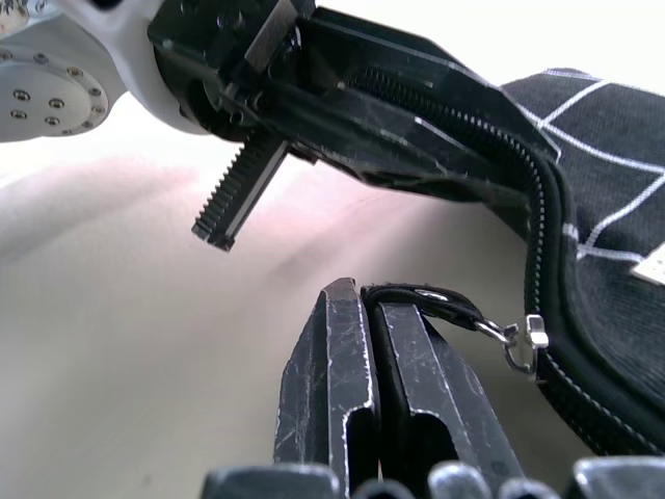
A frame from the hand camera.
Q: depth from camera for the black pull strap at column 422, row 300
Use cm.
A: 8 centimeters
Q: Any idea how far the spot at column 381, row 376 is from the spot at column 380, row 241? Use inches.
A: 4 inches
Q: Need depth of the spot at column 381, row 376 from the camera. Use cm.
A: 7 centimeters
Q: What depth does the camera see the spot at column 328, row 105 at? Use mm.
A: 103 millimeters
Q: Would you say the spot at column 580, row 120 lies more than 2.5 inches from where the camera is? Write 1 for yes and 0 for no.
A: 1
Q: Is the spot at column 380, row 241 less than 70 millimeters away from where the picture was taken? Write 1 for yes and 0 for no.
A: 0
